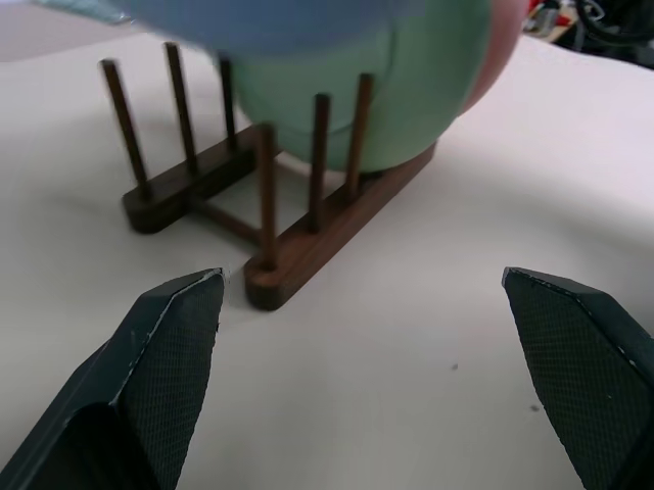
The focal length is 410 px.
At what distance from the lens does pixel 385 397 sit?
0.182 m

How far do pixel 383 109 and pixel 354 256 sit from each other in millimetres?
87

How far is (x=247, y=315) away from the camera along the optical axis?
0.209 m

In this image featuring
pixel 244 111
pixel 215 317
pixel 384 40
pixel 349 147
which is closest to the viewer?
pixel 215 317

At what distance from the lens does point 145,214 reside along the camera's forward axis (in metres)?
0.239

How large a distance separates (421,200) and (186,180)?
0.165 metres

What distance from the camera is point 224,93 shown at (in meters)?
0.265

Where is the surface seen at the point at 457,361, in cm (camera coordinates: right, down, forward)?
(6.4, 5.8, 19.9)

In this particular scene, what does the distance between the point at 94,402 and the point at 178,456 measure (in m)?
0.025

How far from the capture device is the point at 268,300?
209mm

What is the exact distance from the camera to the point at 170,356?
7.0 centimetres

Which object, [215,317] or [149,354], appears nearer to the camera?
[149,354]

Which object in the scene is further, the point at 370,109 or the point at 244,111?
the point at 244,111

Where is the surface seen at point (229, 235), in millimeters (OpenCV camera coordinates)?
(-61, -6, 252)

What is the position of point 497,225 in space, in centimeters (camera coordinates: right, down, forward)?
(12.0, -1.4, 28.4)

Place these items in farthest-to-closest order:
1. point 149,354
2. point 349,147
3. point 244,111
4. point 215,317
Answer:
point 244,111, point 349,147, point 215,317, point 149,354

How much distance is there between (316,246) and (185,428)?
0.158 meters

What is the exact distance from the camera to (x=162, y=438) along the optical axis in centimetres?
6.6

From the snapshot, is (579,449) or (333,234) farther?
(333,234)

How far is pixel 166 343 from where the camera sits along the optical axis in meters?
0.069

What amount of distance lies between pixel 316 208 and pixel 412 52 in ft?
0.300

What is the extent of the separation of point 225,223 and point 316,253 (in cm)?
6.2

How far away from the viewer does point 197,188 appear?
0.867 ft
